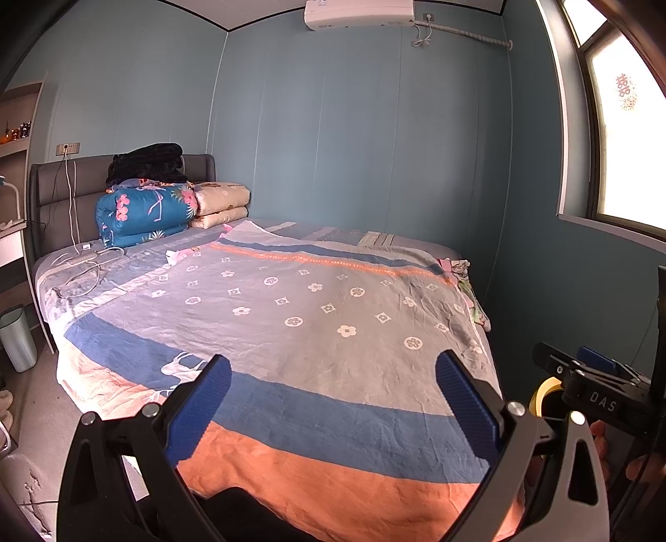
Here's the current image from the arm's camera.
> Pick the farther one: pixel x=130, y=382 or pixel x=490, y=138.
Pixel x=490, y=138.
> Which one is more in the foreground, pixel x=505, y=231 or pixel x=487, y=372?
Pixel x=487, y=372.
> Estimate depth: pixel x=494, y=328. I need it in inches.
About 53.1 inches.
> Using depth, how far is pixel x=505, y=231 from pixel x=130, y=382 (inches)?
About 77.8 inches.
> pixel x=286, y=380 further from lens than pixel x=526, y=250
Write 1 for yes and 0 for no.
0
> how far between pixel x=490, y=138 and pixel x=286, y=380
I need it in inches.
About 75.8 inches.
